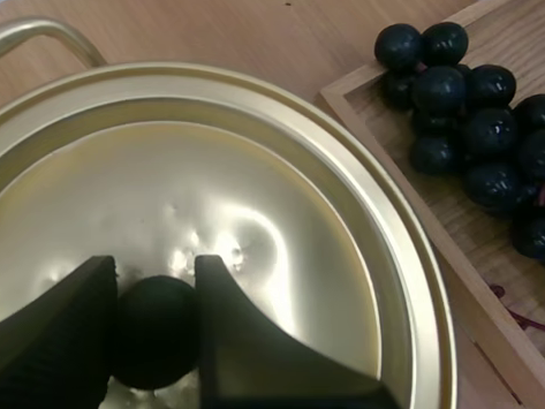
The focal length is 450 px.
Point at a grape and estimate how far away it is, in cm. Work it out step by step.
Position in the image: (481, 143)
Edge pixels: (486, 108), (493, 157)
Span in the image = sqrt((493 - 486)^2 + (157 - 108)^2) = 49 px
Real span: about 2.0 cm
Depth = focal length * real span / span in the image = 450 * 2.0 / 49 = 18.4 cm
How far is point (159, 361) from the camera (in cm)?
11.4
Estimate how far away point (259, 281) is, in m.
0.136
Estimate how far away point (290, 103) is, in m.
0.153
